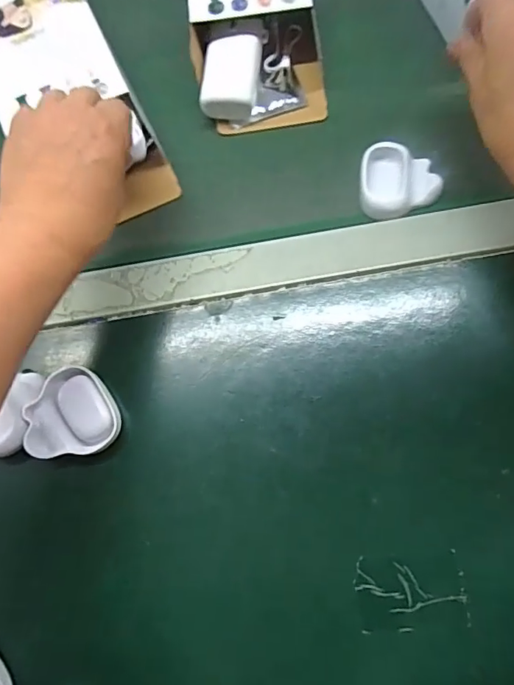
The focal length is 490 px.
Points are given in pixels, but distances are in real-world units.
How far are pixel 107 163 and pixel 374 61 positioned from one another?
27.8 cm

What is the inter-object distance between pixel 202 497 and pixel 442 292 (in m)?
0.227

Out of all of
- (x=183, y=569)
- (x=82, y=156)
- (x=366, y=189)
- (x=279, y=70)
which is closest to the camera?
(x=82, y=156)

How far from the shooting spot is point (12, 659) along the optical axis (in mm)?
312

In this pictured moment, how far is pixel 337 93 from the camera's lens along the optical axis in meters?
0.419

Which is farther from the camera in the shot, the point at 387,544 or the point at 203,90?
the point at 203,90

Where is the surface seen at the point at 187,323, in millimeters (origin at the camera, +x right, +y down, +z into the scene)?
(-52, -14, 368)

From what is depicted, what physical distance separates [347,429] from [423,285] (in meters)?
0.121

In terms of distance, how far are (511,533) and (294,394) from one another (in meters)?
0.166

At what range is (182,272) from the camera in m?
0.379

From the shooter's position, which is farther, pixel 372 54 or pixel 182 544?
pixel 372 54

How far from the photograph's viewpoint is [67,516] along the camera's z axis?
339mm

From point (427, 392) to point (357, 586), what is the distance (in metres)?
0.137

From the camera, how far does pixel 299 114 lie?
41.0cm

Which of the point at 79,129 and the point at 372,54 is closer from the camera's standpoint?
the point at 79,129

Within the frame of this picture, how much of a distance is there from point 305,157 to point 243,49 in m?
0.100

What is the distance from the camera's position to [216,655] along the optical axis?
0.304m

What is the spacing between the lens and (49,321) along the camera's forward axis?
37.4cm

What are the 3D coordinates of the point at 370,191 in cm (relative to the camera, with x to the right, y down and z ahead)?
(8.7, -11.5, 37.4)

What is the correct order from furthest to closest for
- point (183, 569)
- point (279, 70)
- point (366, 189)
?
point (279, 70)
point (366, 189)
point (183, 569)

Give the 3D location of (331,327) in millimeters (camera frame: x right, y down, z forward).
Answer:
(55, -11, 355)

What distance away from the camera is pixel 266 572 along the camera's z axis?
0.316 metres

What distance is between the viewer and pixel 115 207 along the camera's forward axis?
30.4 cm
